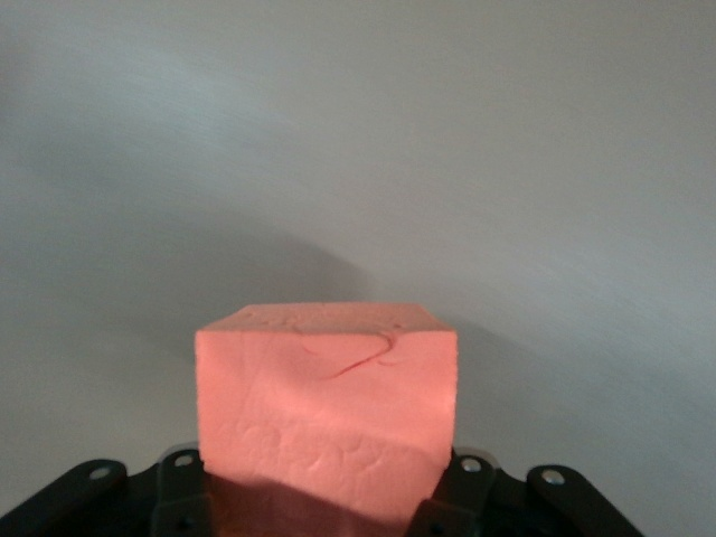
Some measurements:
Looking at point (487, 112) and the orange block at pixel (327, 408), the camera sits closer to the orange block at pixel (327, 408).
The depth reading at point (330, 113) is 20.2 centimetres.
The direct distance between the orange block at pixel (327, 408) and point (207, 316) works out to 13.1 centimetres.
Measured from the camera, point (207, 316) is 21.5 centimetres away.
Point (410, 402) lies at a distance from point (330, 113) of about 14.6 centimetres.
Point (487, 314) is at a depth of 20.6 centimetres.
